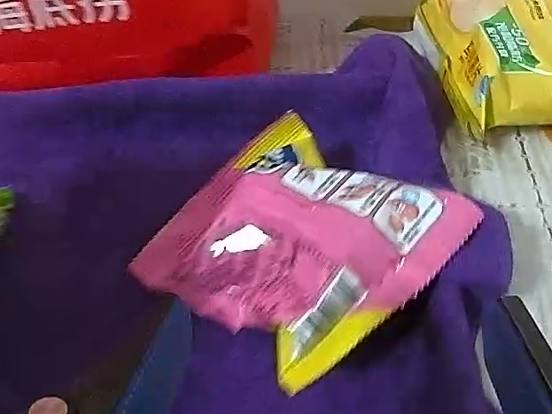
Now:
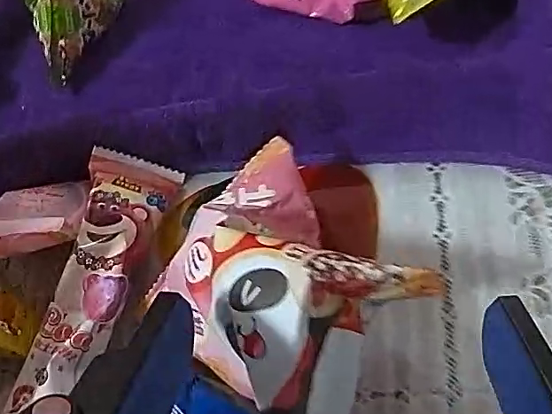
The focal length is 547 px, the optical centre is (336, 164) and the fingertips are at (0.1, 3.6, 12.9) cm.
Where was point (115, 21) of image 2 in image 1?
[0, 247]
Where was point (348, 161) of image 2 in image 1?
out of view
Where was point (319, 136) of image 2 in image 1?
out of view
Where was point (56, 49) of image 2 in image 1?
out of view
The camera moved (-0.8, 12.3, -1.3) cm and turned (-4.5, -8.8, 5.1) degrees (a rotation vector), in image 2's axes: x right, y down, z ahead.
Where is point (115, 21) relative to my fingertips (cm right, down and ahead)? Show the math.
In image 1: (0, 247)
Lens distortion: too large to triangulate
Depth ≈ 30.3 cm
Right of the camera ≈ -13.4 cm
Down from the camera ≈ -8.6 cm
Offset = (right, down, depth) - fingertips = (-13.4, -8.6, 30.3) - (0.1, 3.6, 12.9) = (-13.5, -12.2, 17.4) cm
Would the fingertips close on that exact spot? no
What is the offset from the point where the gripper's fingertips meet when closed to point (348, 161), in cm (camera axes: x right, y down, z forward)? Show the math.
In image 1: out of view, so can't triangulate
Depth ≈ 20.4 cm
Right of the camera = (x - centre x) × depth / focal length = (348 - 336) × 20.4 / 547 = 0.4 cm
Down from the camera = (y - centre y) × depth / focal length = (161 - 164) × 20.4 / 547 = -0.1 cm
Offset = (right, down, depth) - fingertips = (0.4, -0.1, 20.4) - (0.1, 3.6, 12.9) = (0.3, -3.7, 7.5) cm
Would the fingertips close on that exact spot? no
